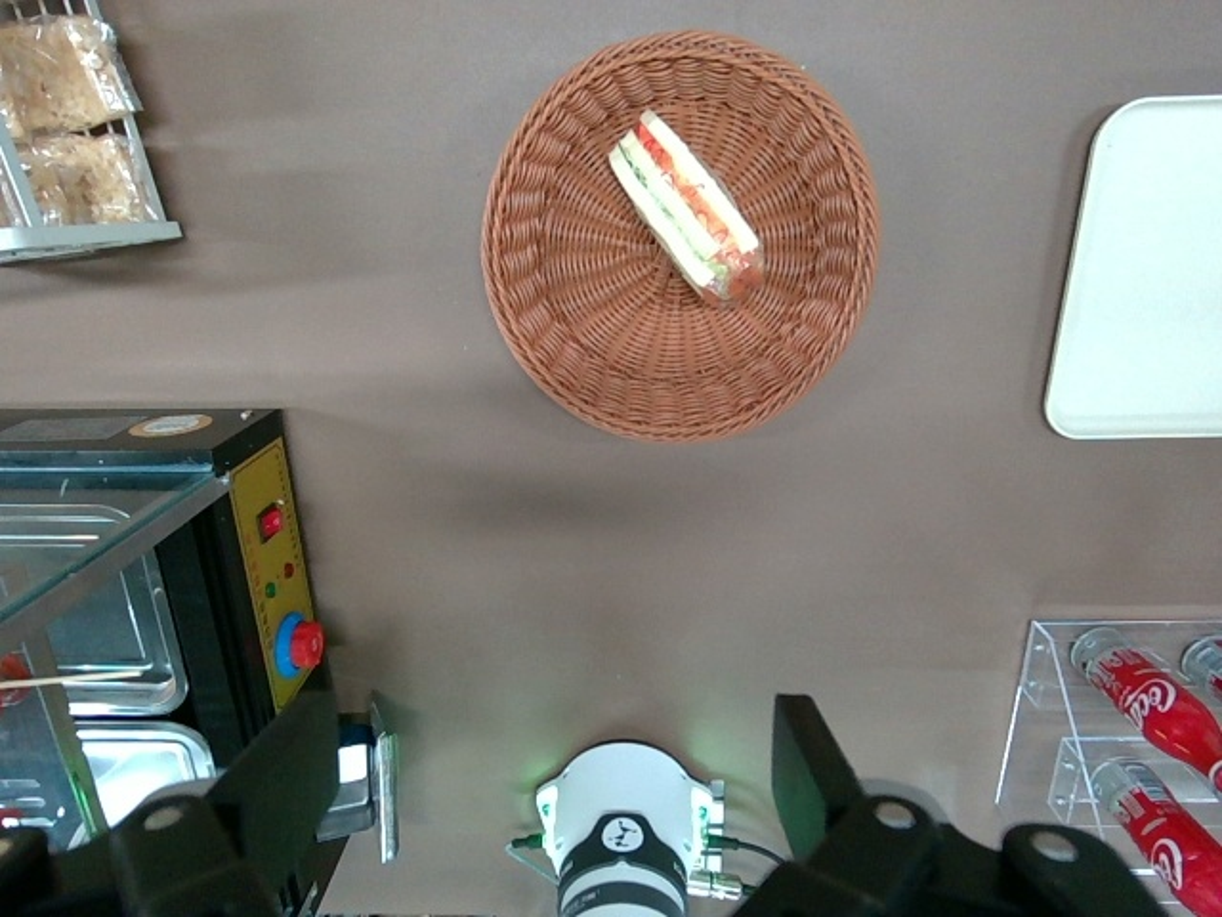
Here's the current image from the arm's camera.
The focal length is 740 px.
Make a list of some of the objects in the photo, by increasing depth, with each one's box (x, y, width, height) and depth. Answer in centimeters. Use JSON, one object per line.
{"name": "white wire rack", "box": [0, 0, 181, 264], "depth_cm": 46.1}
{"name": "wrapped sandwich", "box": [609, 111, 155, 195], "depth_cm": 49.3}
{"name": "bagged bread", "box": [0, 15, 139, 126], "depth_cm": 53.6}
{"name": "bagged bread", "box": [21, 134, 134, 91], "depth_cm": 55.4}
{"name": "red soda bottle", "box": [1092, 758, 130, 159], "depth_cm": 56.6}
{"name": "red soda bottle", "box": [1071, 627, 151, 164], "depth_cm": 58.1}
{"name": "metal tray", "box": [0, 504, 187, 212], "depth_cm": 59.6}
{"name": "brown wicker basket", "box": [481, 31, 397, 410], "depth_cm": 60.5}
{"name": "white tray", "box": [1044, 96, 178, 343], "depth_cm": 61.5}
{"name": "metal tray", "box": [78, 720, 138, 107], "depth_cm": 63.2}
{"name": "clear plastic bin", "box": [995, 619, 227, 294], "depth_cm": 74.7}

